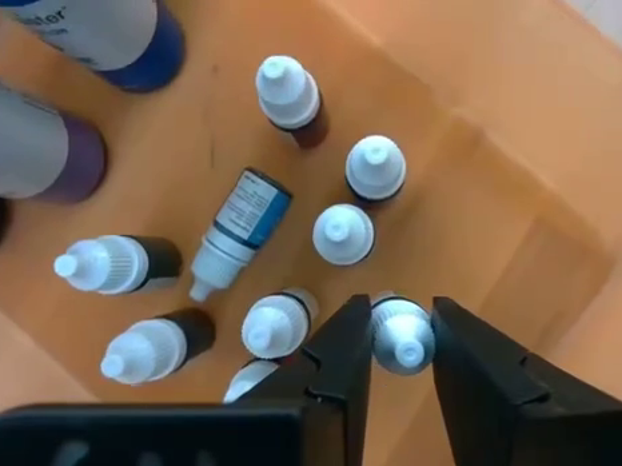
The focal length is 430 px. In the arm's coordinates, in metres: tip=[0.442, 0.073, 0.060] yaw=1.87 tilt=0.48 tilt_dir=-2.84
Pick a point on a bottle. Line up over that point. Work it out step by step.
Bottle: at (401, 331)
Where the gripper would land: (409, 319)
Gap right in the image ≈ -0.004 m
Gap up in the image ≈ -0.002 m
Image right, in the arm's axes = (cos(yaw), sin(yaw)) = (cos(1.87), sin(1.87)) = (-0.295, 0.956)
Image up, in the arm's axes = (-sin(yaw), cos(yaw)) = (-0.956, -0.295)
Move = gap right · image right + gap up · image up = -0.004 · (-0.295, 0.956) + (-0.002) · (-0.956, -0.295) = (0.003, -0.003) m
Goal = tip + move = (0.442, 0.073) + (0.003, -0.003) = (0.445, 0.070) m
Length of the move = √(0.003² + (-0.003)²) = 0.004 m
Already lined up (within 0.02 m)? 0.004 < 0.02, so yes
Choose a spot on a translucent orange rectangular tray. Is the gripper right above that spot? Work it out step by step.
Translucent orange rectangular tray: at (525, 174)
Where the gripper would land: (409, 319)
Gap right in the image ≈ 0.047 m
Gap up in the image ≈ 0.050 m
Image right, in the arm's axes = (cos(yaw), sin(yaw)) = (cos(1.87), sin(1.87)) = (-0.295, 0.956)
Image up, in the arm's axes = (-sin(yaw), cos(yaw)) = (-0.956, -0.295)
Move = gap right · image right + gap up · image up = 0.047 · (-0.295, 0.956) + 0.050 · (-0.956, -0.295) = (-0.062, 0.030) m
Goal = tip + move = (0.442, 0.073) + (-0.062, 0.030) = (0.380, 0.103) m
Length of the move = √((-0.062)² + 0.030²) = 0.069 m
Lined up (within 0.02 m)? 0.069 ≥ 0.02, so no
